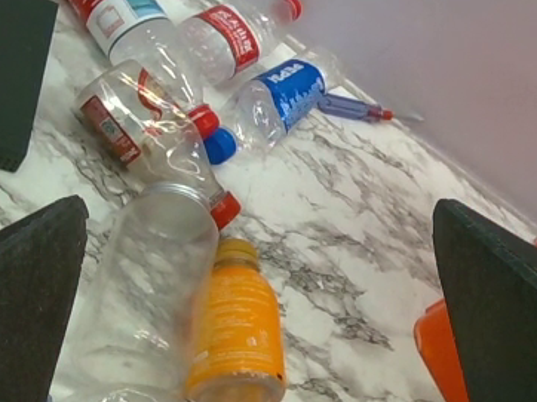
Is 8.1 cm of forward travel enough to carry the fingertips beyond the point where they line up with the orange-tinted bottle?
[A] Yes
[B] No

A

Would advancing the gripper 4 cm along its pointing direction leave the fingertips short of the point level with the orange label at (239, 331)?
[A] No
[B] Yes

B

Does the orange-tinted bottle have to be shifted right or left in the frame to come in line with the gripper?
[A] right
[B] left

A

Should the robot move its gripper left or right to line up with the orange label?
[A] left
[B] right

A

